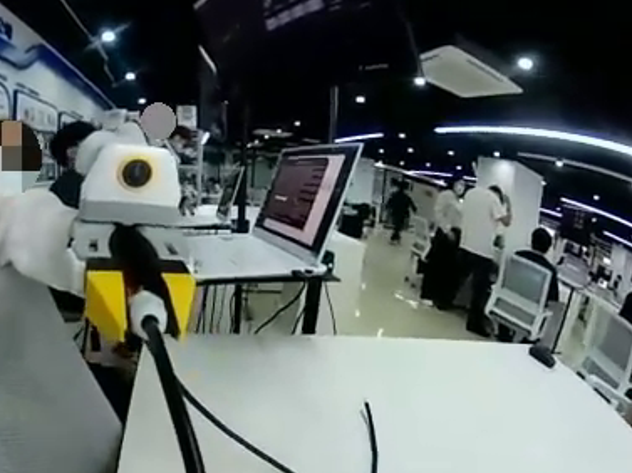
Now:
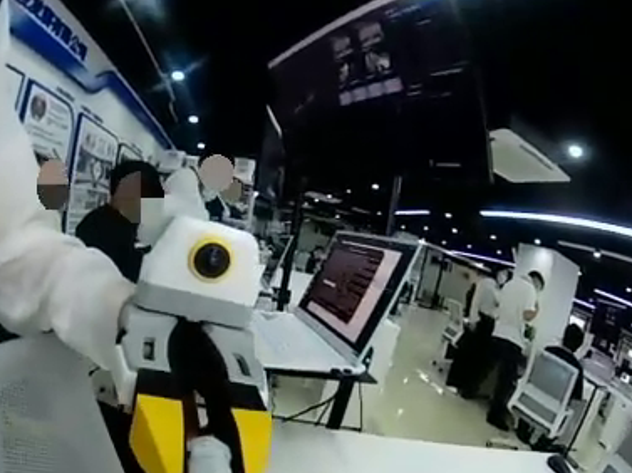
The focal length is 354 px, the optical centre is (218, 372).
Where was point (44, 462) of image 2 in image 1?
[22, 387]
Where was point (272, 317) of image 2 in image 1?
[230, 239]
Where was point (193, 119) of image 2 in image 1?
[130, 76]
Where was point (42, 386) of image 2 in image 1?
[11, 315]
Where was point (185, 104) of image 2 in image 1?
[118, 64]
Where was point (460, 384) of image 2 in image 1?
[434, 297]
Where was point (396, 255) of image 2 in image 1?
[340, 158]
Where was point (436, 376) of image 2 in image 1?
[410, 292]
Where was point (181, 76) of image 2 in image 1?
[111, 37]
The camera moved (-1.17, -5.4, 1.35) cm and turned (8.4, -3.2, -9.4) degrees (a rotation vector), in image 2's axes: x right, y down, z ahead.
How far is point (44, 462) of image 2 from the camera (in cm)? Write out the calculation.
Same point in image 1: (22, 387)
Lens distortion: too large to triangulate
Estimated depth: about 29.1 cm
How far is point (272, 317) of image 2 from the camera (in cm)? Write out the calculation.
Same point in image 1: (230, 239)
Lens distortion: too large to triangulate
Estimated depth: about 80.7 cm
